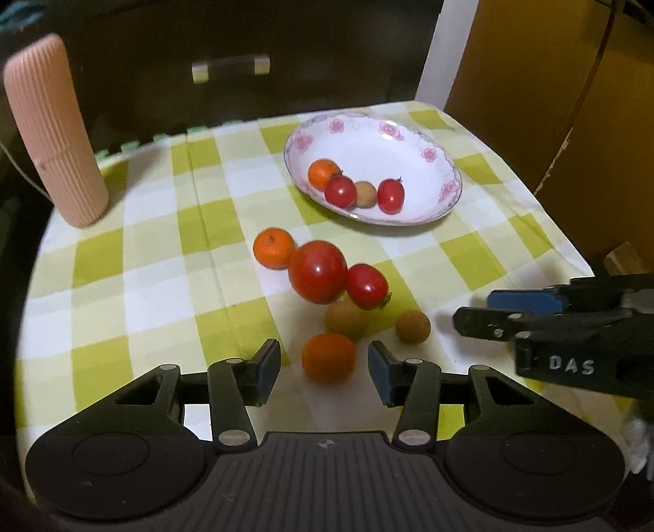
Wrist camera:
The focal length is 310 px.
Which is nearer to us in this shot, the spot at [509, 370] or the spot at [94, 125]?

the spot at [509, 370]

Which is nearer to us in this shot, the spot at [303, 25] or the spot at [86, 384]?

the spot at [86, 384]

Which is nearer to us in this shot, the spot at [368, 151] or the spot at [301, 255]?

the spot at [301, 255]

depth of the spot at [178, 41]
A rough figure will do.

around 9 in

dist the spot at [509, 370] to the spot at [303, 25]? A rough figure will do.

around 16 in

